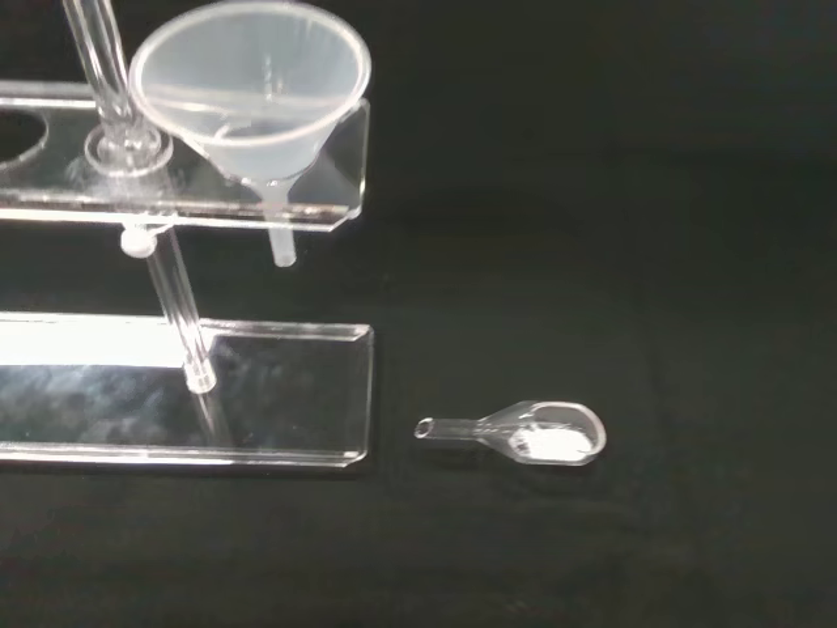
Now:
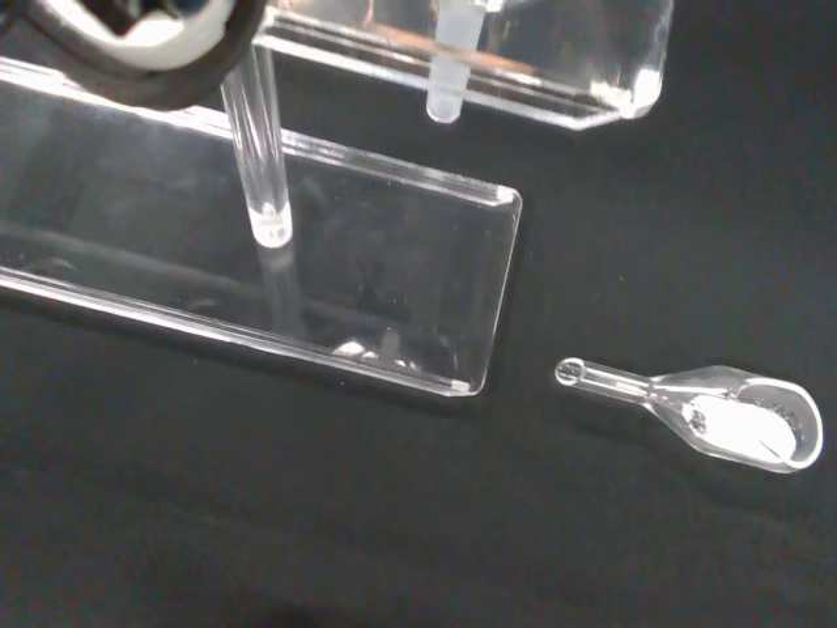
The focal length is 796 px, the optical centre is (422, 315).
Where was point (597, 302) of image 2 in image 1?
[436, 384]
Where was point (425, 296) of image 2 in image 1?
[316, 403]
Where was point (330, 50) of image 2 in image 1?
[202, 217]
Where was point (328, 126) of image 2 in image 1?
[232, 312]
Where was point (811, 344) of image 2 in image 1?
[587, 382]
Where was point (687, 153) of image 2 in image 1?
[480, 283]
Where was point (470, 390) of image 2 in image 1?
[358, 456]
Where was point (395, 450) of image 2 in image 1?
[311, 507]
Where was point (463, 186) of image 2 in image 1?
[331, 331]
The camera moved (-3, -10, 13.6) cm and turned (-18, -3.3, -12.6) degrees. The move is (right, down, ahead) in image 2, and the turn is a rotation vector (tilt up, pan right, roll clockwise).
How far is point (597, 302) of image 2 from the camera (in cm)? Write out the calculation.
Same point in image 1: (436, 384)
Lens distortion: small
Without the rotation = (436, 384) rotated by (18, 3.3, 12.6) degrees = (495, 139)
Shift in y = 139 − 302 = -163 px
Pixels from centre = 139 − 315 = -176 px
Depth = (focal length × move down − pixels from centre × move ahead) / shift = (796 × (-10) − (-176) × 13.6) / (-163) = (-7960 − (-2393.6)) / (-163) = -5566.4 / (-163) = 34.1 cm
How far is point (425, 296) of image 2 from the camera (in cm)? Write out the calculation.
Same point in image 1: (316, 403)
Lens distortion: small
Without the rotation = (316, 403) rotated by (18, 3.3, 12.6) degrees = (372, 132)
Shift in y = 132 − 296 = -164 px
Pixels from centre = 132 − 315 = -183 px
Depth = (focal length × move down − pixels from centre × move ahead) / shift = (796 × (-10) − (-183) × 13.6) / (-164) = (-7960 − (-2488.8)) / (-164) = -5471.2 / (-164) = 33.4 cm
